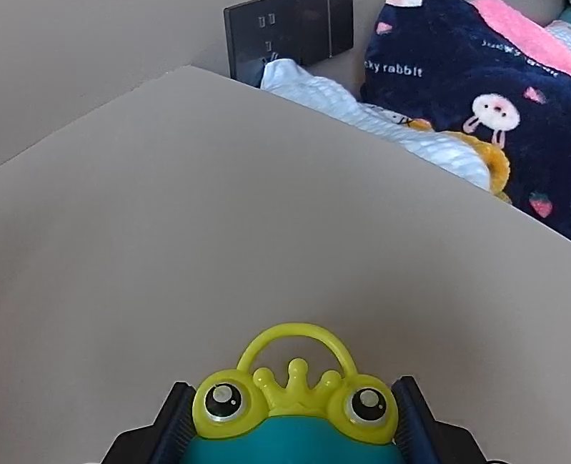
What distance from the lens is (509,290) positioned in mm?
169

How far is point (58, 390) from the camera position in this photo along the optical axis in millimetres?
144

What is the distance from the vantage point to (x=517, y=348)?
0.149 m

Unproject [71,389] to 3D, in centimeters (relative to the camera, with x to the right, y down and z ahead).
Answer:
(-8.2, 5.7, 14.4)

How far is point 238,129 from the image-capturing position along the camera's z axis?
26.3 cm

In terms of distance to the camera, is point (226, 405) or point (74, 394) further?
point (74, 394)

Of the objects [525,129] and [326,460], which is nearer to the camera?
[326,460]

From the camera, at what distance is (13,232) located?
209mm

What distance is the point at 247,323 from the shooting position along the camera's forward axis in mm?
164

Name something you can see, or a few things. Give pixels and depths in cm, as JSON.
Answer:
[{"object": "wall panel", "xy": [290, 28], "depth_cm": 39.6}]

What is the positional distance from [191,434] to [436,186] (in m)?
0.174

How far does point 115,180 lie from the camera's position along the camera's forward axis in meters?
0.233

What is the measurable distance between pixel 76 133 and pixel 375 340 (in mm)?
242

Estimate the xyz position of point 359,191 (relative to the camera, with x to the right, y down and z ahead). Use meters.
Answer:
(0.037, -0.021, 0.216)

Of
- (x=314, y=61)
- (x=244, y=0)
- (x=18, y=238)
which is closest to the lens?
(x=18, y=238)

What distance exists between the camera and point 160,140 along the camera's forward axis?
10.19 inches

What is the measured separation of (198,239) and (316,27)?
0.317m

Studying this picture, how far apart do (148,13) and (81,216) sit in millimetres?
176
